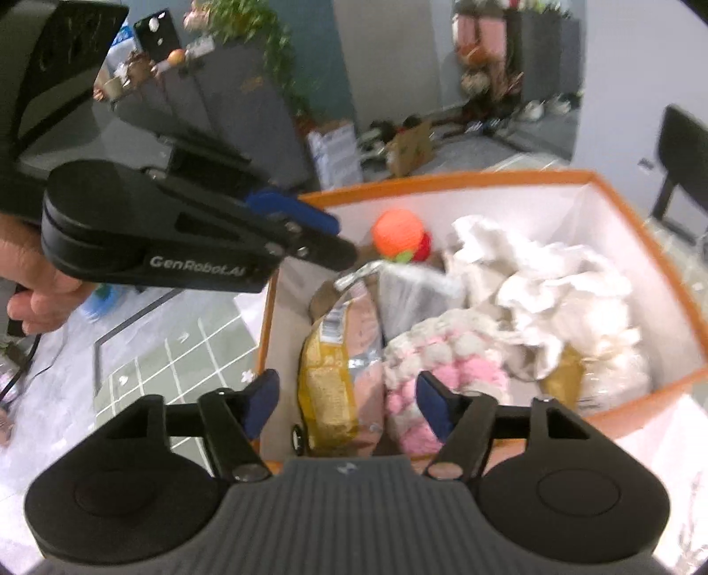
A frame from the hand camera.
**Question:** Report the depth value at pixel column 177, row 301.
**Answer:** roughly 147.8 cm

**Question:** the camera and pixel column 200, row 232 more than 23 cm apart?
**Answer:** no

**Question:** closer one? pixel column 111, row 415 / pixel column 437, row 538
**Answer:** pixel column 437, row 538

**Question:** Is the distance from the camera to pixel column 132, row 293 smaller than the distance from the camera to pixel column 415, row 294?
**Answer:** no

